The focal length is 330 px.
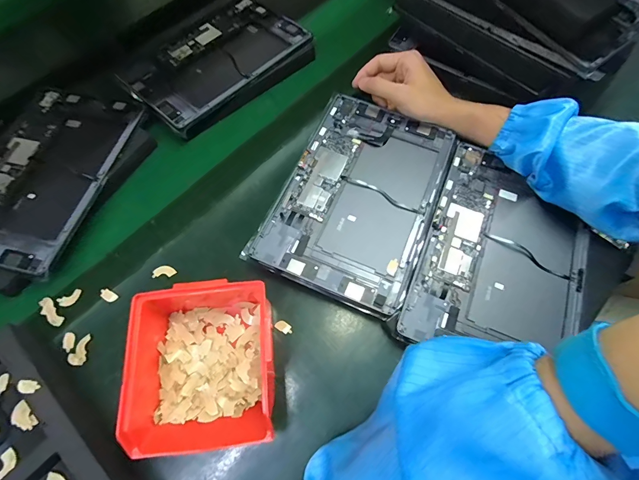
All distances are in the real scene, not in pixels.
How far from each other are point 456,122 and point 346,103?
0.146 meters

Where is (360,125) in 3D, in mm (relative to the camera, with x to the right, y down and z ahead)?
(55, -151, 434)

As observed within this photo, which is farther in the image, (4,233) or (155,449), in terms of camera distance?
(4,233)

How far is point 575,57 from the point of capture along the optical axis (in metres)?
0.347

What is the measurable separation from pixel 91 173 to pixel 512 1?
1.739ft

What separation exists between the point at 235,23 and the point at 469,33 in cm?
35.5

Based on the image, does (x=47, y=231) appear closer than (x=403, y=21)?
Yes

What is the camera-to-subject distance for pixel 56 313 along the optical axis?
366 mm

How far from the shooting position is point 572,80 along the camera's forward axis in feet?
1.285

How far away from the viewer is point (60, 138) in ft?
1.470

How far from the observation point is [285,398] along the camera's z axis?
0.333 meters

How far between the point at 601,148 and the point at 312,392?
1.237 feet

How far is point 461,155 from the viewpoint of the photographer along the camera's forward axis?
41.3 centimetres

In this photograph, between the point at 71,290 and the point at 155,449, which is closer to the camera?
the point at 155,449

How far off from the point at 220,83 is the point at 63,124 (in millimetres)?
216

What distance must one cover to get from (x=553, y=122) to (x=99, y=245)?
1.748 ft

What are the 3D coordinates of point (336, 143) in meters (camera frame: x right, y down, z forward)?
(0.022, -0.124, 0.423)

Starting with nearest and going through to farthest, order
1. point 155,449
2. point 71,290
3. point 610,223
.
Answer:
1. point 155,449
2. point 610,223
3. point 71,290

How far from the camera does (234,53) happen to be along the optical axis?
506 millimetres

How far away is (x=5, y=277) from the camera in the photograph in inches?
14.43

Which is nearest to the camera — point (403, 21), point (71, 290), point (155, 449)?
point (155, 449)

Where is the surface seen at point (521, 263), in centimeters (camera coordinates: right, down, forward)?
(22.2, 2.6, 35.6)

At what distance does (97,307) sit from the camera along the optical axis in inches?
14.59
